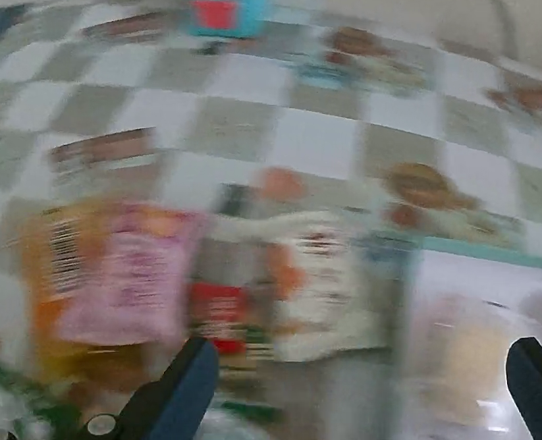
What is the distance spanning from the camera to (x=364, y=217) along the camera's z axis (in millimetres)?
269

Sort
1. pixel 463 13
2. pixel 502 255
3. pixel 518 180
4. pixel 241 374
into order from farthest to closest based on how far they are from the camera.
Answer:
pixel 463 13 > pixel 518 180 > pixel 502 255 > pixel 241 374

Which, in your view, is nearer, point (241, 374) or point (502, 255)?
point (241, 374)

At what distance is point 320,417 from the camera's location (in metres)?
0.206

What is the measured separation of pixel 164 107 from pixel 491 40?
344mm

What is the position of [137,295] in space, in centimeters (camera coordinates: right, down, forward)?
(-6.6, 3.6, 18.9)

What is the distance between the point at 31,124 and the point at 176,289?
236 millimetres

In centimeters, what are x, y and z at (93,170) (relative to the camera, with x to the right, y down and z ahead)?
(-13.8, -3.8, 28.9)

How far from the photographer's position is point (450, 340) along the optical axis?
192 millimetres

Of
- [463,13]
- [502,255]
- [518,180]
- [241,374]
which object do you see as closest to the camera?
[241,374]

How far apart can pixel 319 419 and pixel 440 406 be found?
69 mm

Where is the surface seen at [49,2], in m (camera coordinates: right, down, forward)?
(-0.304, -0.273, 0.413)

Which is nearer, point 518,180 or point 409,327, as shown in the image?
point 409,327

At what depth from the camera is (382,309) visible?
0.777 ft

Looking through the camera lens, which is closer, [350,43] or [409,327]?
[409,327]

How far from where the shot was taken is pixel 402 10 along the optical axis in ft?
1.206

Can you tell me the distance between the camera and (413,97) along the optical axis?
13.01 inches

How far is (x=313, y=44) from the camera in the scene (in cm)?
36.3

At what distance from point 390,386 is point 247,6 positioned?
32.7 cm

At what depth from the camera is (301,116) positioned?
1.032 feet

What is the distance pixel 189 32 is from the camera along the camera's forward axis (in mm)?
373

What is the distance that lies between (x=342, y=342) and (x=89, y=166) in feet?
0.737

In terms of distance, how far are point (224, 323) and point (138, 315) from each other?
1.71 inches
